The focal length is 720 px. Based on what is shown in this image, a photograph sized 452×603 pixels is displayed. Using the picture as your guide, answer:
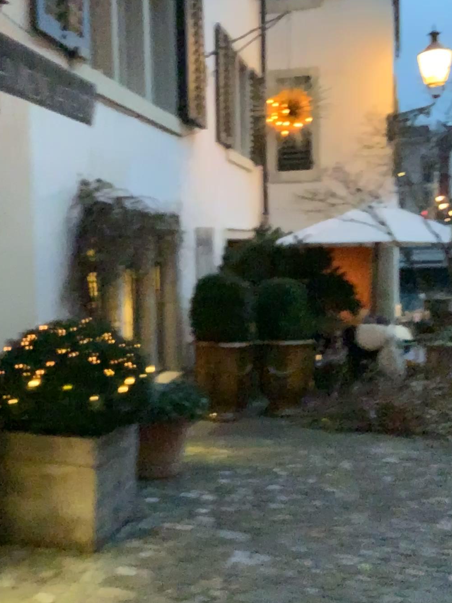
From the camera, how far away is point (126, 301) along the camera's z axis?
4848 mm

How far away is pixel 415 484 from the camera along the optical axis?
488 cm

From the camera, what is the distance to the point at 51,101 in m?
2.82

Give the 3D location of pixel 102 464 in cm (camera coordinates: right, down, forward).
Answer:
(-63, 83, 370)

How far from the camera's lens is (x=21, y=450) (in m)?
3.61

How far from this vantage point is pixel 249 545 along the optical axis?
12.0ft

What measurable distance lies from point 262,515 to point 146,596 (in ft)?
4.08

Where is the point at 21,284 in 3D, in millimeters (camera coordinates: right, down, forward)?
(-1197, -99, 4186)

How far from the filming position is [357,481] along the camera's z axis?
495cm

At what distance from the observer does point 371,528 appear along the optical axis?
13.1 ft

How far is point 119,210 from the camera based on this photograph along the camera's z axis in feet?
15.6

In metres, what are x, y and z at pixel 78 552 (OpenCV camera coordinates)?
(-0.71, 1.22, 3.49)

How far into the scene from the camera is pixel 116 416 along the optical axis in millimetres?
3626
